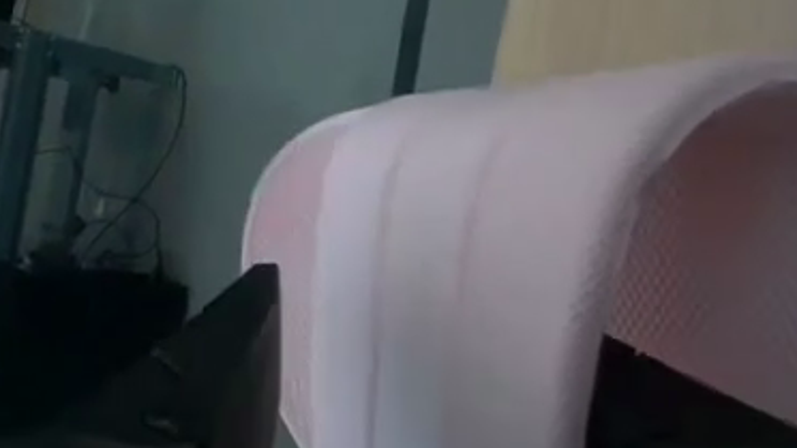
Q: lateral offset of the wide strap at x=478, y=284 from the end effector's fingertips.
right by 10mm

From the gripper's perspective, how far above or below its aim is the wide strap at x=478, y=284?
up by 17mm

